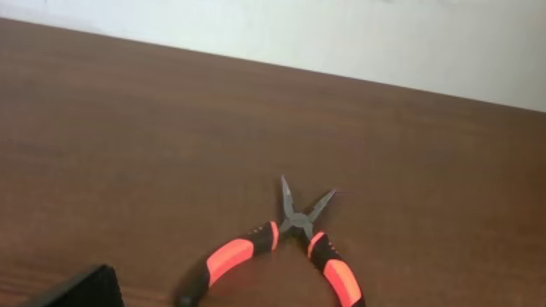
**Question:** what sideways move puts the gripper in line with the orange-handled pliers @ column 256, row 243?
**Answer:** left: 5.3cm

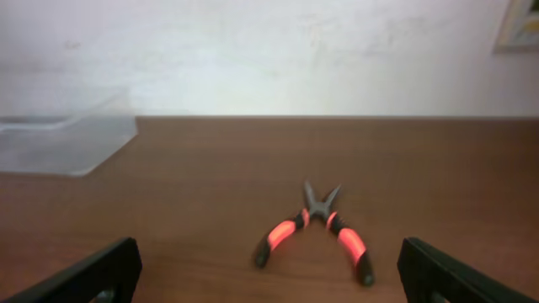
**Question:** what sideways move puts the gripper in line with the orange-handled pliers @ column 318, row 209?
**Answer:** right: 6.4cm

